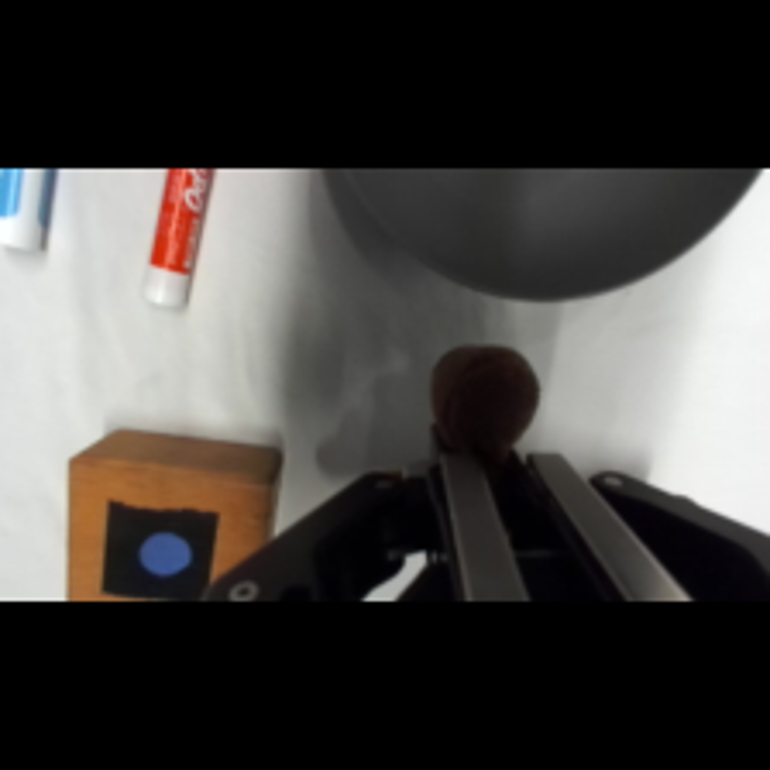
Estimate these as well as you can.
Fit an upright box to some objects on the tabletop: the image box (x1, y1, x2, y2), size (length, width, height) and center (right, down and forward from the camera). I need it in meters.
red glue stick: [144, 168, 213, 306]; [0.063, 0.018, 0.016]; [-0.093, -0.068, 0.192] m

